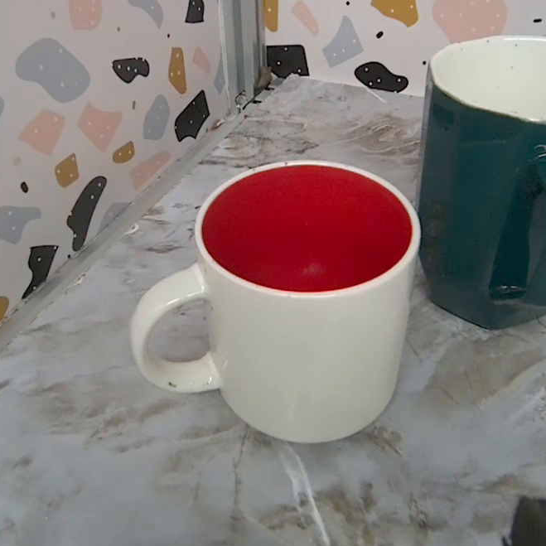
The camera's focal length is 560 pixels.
Starting your eye at the dark green mug seen at (526,134) in the image and moving it to the red-lined mug seen at (306,231), does your gaze move left or right?
1. left
2. right

1. left

Reading this image like a line of Arabic text, which would you reach first, the red-lined mug seen at (306,231) or the dark green mug seen at (526,134)?
1. the dark green mug
2. the red-lined mug

1. the dark green mug

